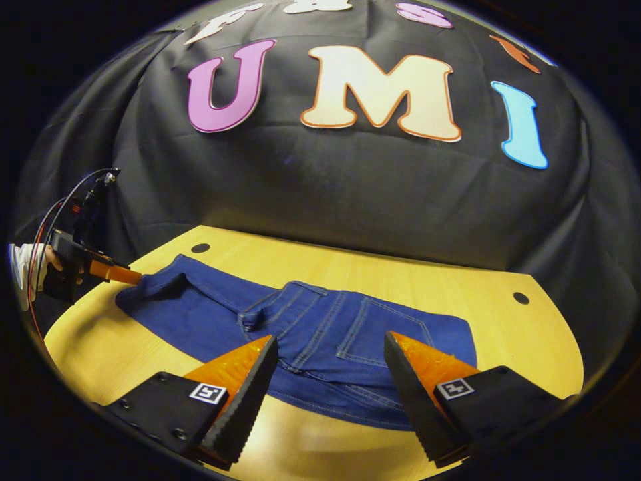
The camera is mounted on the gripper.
closest between point (467,228) and point (268,233) = point (467,228)
foreground pick, point (343,325) vs point (224,100) = point (343,325)
point (433,248) camera distance = 501 millimeters
point (346,285) camera range = 437 millimeters
distance from camera to point (394,220) = 492 millimeters
d(point (343,325), point (433,248)) = 366 millimeters
